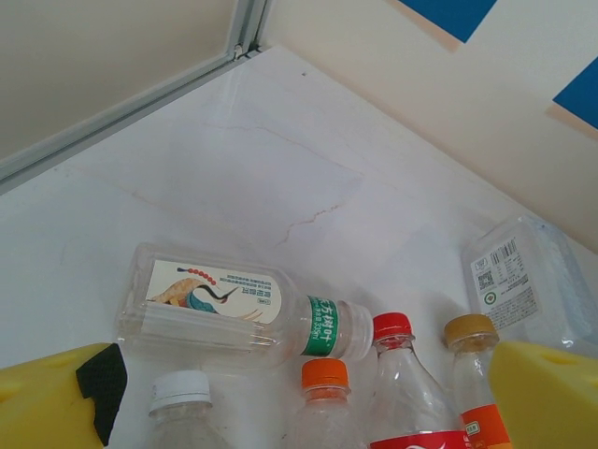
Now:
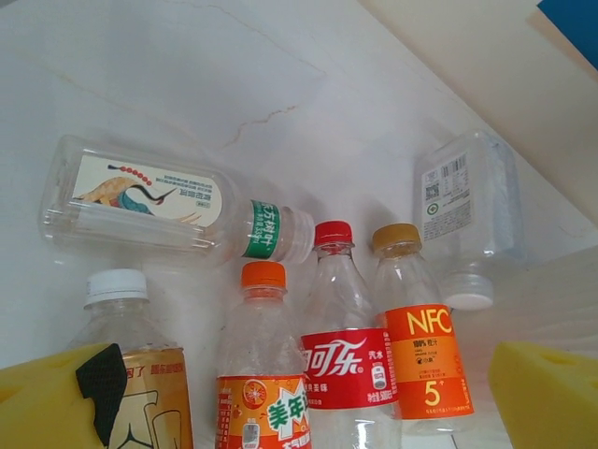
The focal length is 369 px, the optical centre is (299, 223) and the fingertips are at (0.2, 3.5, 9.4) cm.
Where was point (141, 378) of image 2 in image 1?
out of view
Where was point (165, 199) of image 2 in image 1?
[229, 298]
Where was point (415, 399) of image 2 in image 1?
out of view
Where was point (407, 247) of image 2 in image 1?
[484, 339]
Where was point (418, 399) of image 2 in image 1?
out of view
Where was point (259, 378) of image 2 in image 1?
out of view
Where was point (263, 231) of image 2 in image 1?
[322, 326]
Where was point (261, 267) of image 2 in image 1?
[321, 365]
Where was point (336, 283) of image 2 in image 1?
[401, 380]
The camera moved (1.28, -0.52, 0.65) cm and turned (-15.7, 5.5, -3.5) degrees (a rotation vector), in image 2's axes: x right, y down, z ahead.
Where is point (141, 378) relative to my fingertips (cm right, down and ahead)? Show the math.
In image 1: out of view, so can't triangulate
Depth by eye ≈ 16.5 cm
Right of the camera ≈ -7.2 cm
Down from the camera ≈ 7.0 cm
From the fingertips = (right, down, depth) - fingertips = (-7.2, 7.0, 16.5) - (0.2, 3.5, 9.4) = (-7.4, 3.5, 7.1) cm
If I closed now, would that point be between the fingertips? no
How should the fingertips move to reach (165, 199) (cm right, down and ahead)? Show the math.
In image 1: (229, 298)
Lens distortion: small
With the camera's turn undone = (229, 298) rotated by (15.7, -5.5, 3.5) degrees = (191, 191)
Parallax in x = 191 - 165 = 26 px
Pixels from centre = 191 - 299 = -108 px
Depth = (focal length × move right - pixels from centre × move ahead) / parallax = (369 × 1.28 - (-108) × 0.65) / 26 = (472.32 - (-70.2)) / 26 = 542.52 / 26 = 20.9 cm
Right of the camera = (x - centre x) × depth / focal length = (165 - 299) × 20.9 / 369 = -7.6 cm
Down from the camera = (y - centre y) × depth / focal length = (199 - 223) × 20.9 / 369 = -1.4 cm
From the fingertips = (right, down, depth) - fingertips = (-7.6, -1.4, 20.9) - (0.2, 3.5, 9.4) = (-7.8, -4.9, 11.5) cm
If I closed now, would that point be between the fingertips? no
